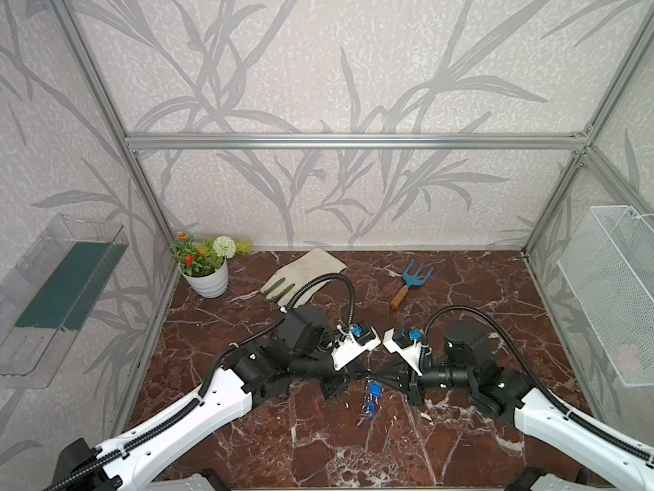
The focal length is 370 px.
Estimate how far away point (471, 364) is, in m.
0.606
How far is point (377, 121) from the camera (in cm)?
95.8
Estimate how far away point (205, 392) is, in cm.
49.0
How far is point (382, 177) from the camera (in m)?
1.086
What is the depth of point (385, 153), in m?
1.025
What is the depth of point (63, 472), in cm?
41.6
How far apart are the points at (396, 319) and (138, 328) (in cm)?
74.5
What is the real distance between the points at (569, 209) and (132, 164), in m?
1.236
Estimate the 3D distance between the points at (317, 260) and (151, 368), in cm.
56.9
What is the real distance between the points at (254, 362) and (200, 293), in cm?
62.7
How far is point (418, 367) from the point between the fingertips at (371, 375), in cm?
11.6
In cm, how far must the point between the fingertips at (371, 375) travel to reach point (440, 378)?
13.9
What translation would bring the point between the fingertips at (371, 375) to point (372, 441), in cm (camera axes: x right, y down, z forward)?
1.3, 18.0, 12.0
